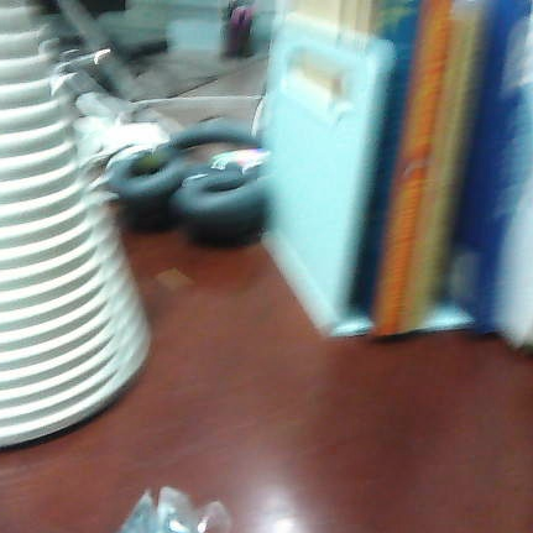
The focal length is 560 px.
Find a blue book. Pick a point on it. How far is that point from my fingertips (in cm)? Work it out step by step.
Where the fingertips would meet: at (153, 523), depth ≈ 9.5 cm
Blue book: at (492, 163), depth ≈ 32.7 cm
Forward = object depth − fingertip depth = 32.7 − 9.5 = 23.2 cm
Right of the fingertips ≈ 17.4 cm
Down from the fingertips ≈ -11.6 cm
Distance = √(forward² + right² + down²) = √(23.2² + 17.4² + (-11.6)²) = 31.2 cm
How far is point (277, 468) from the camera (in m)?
0.28
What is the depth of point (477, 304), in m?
0.37
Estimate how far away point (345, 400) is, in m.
0.32
